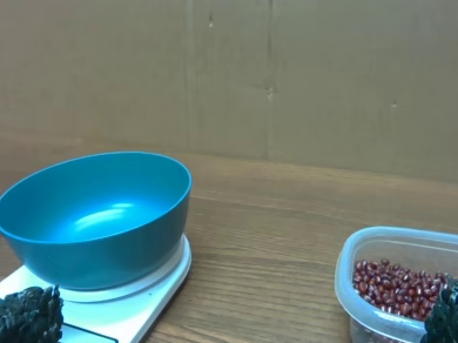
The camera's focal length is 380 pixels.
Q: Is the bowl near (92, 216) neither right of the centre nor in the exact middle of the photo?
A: Yes
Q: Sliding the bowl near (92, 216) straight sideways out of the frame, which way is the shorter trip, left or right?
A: Left
